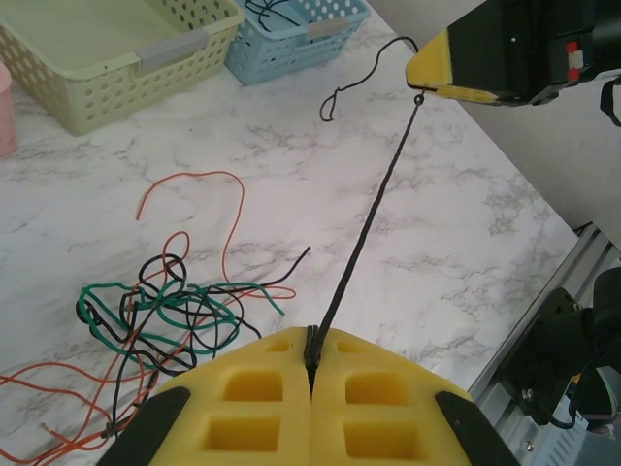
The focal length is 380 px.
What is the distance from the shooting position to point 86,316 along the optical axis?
27.3cm

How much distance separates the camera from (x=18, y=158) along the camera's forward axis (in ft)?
1.048

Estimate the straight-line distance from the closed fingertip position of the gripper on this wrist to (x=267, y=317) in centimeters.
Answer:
25.2

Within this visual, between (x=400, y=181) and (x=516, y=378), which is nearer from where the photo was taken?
(x=516, y=378)

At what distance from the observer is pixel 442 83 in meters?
0.247

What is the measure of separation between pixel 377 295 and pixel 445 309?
8.9cm

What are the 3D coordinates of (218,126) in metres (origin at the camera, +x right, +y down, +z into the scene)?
(-0.101, -0.118, 0.423)

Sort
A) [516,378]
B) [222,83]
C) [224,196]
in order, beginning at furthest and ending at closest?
[222,83]
[516,378]
[224,196]

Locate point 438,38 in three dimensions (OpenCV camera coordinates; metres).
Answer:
(0.084, -0.125, 0.243)

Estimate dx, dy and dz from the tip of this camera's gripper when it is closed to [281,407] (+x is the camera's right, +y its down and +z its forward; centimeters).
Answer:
(-0.5, -0.2, -3.5)

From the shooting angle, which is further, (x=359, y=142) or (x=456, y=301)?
(x=359, y=142)

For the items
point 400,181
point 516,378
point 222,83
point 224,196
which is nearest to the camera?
point 224,196

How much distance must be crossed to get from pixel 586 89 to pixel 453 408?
707 millimetres

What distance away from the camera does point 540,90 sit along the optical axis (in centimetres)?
22.3

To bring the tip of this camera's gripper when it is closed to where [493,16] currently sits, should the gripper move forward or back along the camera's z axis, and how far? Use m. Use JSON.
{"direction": "forward", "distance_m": 0.134}

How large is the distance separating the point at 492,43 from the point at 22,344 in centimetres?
37.0

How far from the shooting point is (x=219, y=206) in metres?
0.375

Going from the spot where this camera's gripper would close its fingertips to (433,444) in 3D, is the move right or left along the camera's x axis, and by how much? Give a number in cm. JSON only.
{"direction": "right", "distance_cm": 1.7}

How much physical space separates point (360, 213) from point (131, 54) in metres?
0.277

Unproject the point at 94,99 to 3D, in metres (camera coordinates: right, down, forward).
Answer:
(-0.184, -0.114, 0.323)

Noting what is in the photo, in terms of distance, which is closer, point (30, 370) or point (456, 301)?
point (30, 370)

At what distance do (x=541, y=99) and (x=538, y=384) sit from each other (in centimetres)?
32.0

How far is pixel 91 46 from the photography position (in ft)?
1.321

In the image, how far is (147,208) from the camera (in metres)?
0.344

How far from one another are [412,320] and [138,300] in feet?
0.882

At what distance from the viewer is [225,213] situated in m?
0.374

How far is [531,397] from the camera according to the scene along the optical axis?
398 mm
